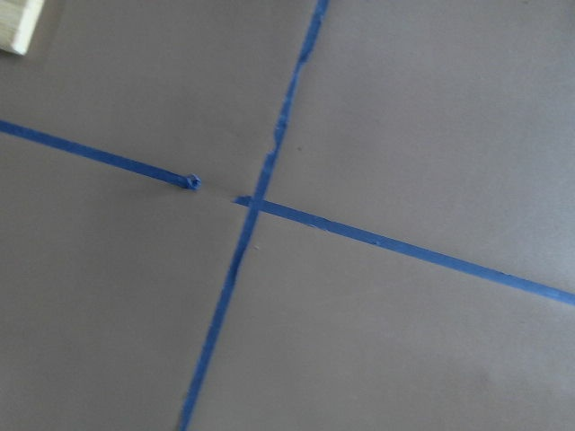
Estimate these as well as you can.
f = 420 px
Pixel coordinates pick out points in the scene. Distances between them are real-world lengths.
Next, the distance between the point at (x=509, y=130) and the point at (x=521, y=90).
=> 3.7 cm
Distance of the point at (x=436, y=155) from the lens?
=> 36.6 cm
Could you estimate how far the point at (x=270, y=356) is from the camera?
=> 36.4 cm
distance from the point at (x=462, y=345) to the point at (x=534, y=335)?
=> 6.6 cm
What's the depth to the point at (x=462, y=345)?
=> 36.9 cm
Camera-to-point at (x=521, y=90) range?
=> 36.8 cm
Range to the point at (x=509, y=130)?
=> 36.8 cm
